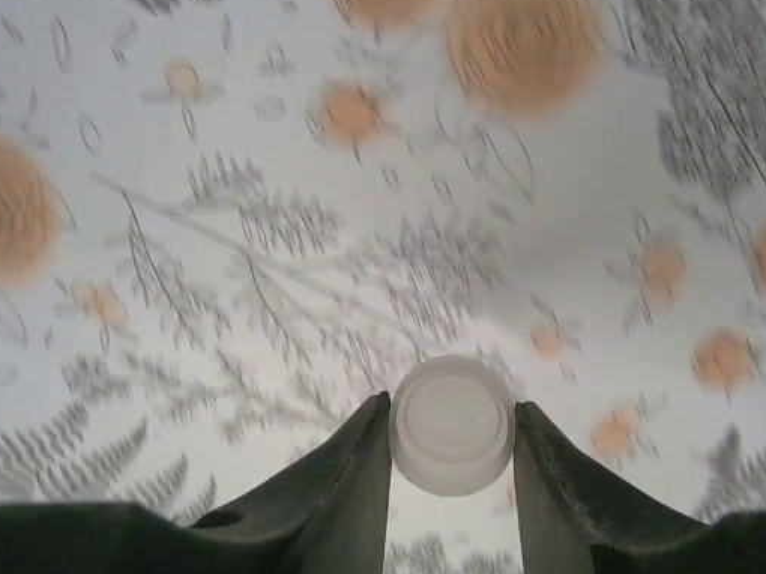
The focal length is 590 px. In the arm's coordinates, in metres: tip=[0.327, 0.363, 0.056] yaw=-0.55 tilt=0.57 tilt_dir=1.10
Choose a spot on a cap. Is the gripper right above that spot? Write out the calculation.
Cap: pixel (452, 406)
Where the gripper would land: (454, 411)
Error right in the picture ≈ 0.000 m
Error up in the picture ≈ 0.005 m
Picture right, in the arm's axes = (cos(yaw), sin(yaw)) = (cos(-0.55), sin(-0.55)) = (0.853, -0.523)
Picture up, in the arm's axes = (-sin(yaw), cos(yaw)) = (0.523, 0.853)
Move = error right × picture right + error up × picture up = 0.000 × (0.853, -0.523) + 0.005 × (0.523, 0.853) = (0.003, 0.004) m
Goal = tip + move = (0.327, 0.363) + (0.003, 0.004) = (0.330, 0.367) m
Length of the move = √(0.003² + 0.004²) = 0.005 m
Lined up (within 0.02 m)? 0.005 < 0.02, so yes
